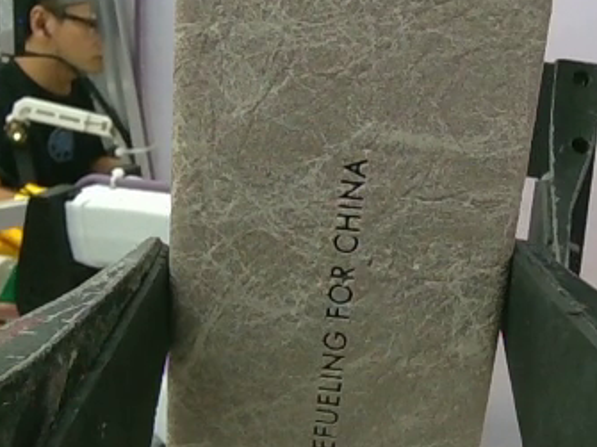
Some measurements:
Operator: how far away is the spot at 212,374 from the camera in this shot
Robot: 140 mm
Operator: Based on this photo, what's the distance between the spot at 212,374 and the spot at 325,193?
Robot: 43 mm
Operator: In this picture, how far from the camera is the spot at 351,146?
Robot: 122 mm
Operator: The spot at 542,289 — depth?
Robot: 115 mm
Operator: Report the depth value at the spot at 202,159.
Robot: 127 mm
